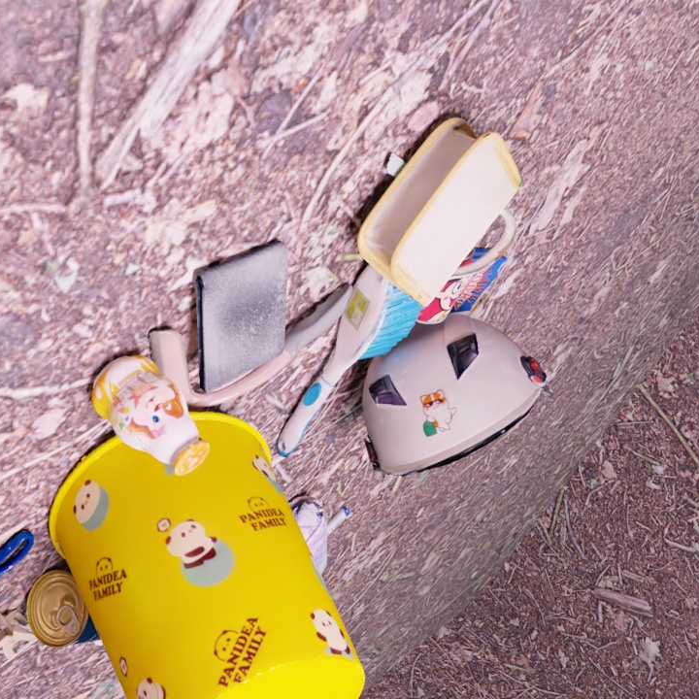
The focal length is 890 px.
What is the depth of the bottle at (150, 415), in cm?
73.2
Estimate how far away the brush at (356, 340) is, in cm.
101.2
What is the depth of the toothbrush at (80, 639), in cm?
102.2
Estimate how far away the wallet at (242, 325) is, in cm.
78.8
